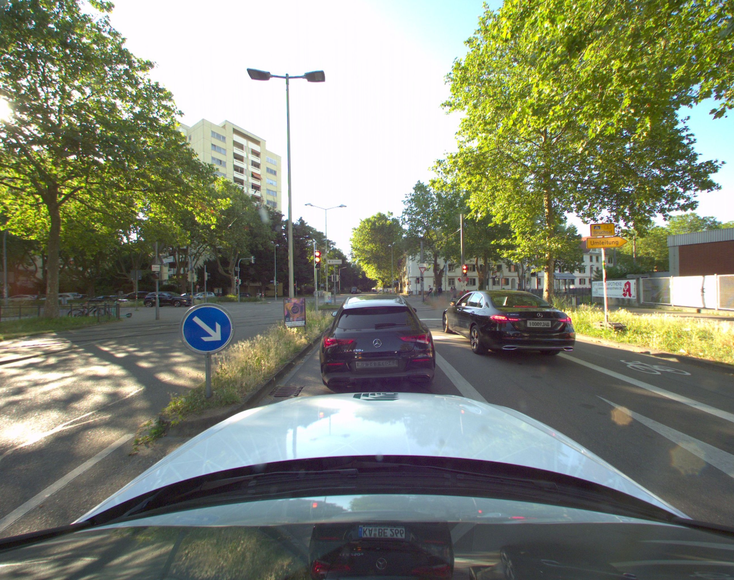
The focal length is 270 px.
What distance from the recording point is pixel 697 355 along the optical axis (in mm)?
5654

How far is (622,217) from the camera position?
1541 centimetres

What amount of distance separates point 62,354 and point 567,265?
6094 cm

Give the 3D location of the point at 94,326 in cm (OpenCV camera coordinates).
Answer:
(-1365, 184, 1348)

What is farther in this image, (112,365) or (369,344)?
(112,365)

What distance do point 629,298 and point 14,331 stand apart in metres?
33.2

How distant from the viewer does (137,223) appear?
15.5 meters

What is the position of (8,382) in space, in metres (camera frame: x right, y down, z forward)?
(-6.73, 1.71, 5.08)

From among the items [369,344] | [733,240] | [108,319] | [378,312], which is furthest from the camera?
[733,240]

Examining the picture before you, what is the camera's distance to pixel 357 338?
146 inches

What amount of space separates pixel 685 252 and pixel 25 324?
39.8 metres

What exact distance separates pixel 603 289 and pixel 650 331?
16.9 meters

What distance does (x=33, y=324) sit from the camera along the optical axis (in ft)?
42.3

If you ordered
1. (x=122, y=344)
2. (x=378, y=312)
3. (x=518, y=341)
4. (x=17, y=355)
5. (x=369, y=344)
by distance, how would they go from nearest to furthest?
(x=369, y=344) → (x=378, y=312) → (x=518, y=341) → (x=17, y=355) → (x=122, y=344)

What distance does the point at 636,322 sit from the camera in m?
9.19

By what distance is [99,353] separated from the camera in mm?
7441

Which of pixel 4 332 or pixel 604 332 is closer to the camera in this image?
pixel 604 332

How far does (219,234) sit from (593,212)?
1804 inches

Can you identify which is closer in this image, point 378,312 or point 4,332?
point 378,312

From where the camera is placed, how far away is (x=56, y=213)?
45.1 feet

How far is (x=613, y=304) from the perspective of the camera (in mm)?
20357

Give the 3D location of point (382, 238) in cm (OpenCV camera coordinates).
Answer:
(240, -1147, 6337)

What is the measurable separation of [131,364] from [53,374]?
3.94 ft
